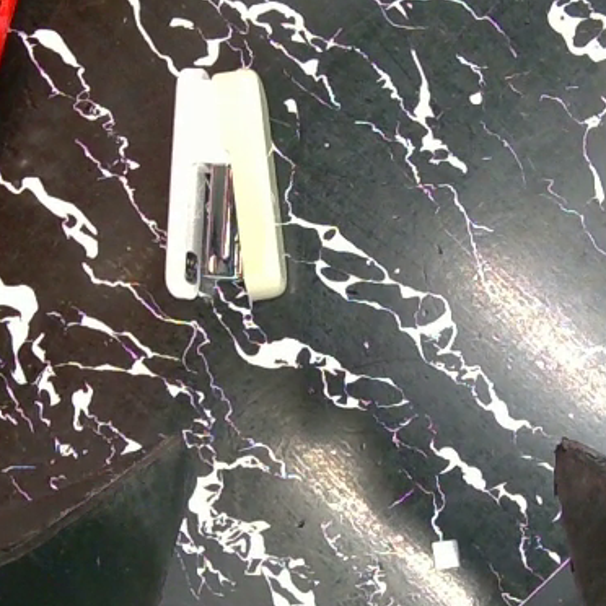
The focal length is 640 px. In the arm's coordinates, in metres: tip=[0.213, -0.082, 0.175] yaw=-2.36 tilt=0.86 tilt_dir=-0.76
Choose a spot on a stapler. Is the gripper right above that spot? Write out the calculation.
Stapler: pixel (222, 219)
Spot straight below the gripper: (380, 407)
Offset right in the image ~ -0.072 m
Offset up in the image ~ 0.087 m
Image right, in the arm's axes = (cos(yaw), sin(yaw)) = (cos(-2.36), sin(-2.36)) = (-0.710, -0.704)
Image up, in the arm's axes = (-sin(yaw), cos(yaw)) = (0.704, -0.710)
Move = offset right * image right + offset up * image up = -0.072 * (-0.710, -0.704) + 0.087 * (0.704, -0.710) = (0.112, -0.011) m
Target = tip + move = (0.213, -0.082) + (0.112, -0.011) = (0.325, -0.093) m
Distance to move = sqrt(0.112**2 + (-0.011)**2) = 0.113 m
Lined up (within 0.02 m)? 0.113 >= 0.02, so no
